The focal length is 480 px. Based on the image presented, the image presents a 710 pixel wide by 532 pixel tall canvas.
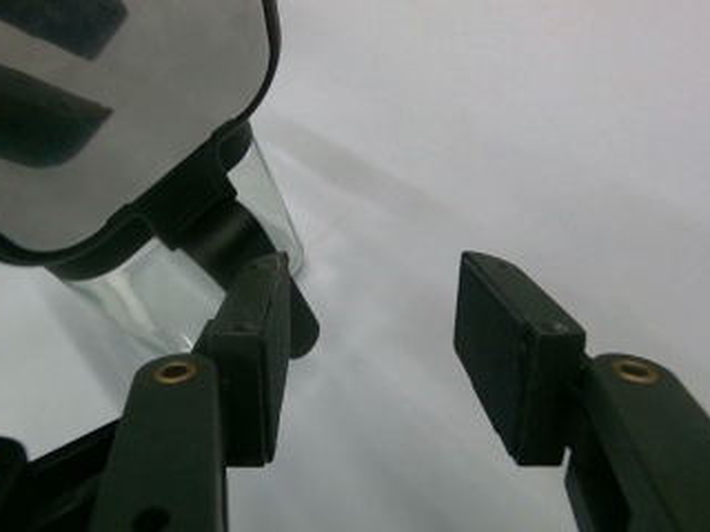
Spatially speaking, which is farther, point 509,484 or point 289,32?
point 289,32

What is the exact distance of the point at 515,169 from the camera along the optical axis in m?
0.207

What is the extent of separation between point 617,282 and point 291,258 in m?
0.122

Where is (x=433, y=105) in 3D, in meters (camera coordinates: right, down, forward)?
(0.039, -0.080, 0.240)

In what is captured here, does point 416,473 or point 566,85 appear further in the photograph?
point 566,85

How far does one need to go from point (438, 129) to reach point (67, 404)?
0.197 m

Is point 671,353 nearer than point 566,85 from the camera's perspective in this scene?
Yes

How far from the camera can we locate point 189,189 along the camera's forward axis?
11.1 cm

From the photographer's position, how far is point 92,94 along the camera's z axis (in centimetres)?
7.7

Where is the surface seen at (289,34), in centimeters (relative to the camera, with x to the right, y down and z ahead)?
(-4.1, -14.7, 30.3)

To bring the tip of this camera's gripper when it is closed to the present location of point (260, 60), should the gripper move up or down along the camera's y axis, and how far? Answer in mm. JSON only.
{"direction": "up", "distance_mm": 51}

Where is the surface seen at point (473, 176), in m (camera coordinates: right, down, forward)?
(0.051, -0.039, 0.209)

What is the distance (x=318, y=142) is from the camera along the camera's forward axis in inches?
9.45

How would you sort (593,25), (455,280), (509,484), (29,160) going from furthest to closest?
(593,25)
(455,280)
(509,484)
(29,160)

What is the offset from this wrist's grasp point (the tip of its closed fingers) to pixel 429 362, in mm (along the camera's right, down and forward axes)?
(21, 27, 54)

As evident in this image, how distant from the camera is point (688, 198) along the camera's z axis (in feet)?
0.606

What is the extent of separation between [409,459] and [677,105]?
0.188 metres

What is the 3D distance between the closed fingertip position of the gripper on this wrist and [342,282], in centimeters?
7.9

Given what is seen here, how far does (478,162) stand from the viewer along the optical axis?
213 millimetres

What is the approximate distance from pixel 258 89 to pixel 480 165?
0.130 meters

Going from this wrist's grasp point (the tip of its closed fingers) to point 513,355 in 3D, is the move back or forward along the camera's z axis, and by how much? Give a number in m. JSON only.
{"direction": "back", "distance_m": 0.035}

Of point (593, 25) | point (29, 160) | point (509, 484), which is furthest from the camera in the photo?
point (593, 25)

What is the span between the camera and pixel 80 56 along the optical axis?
7.2cm

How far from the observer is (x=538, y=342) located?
73 mm

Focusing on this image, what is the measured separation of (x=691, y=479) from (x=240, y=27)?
9.9 centimetres

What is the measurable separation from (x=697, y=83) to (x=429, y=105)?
11.7 centimetres

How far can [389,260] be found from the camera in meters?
0.193
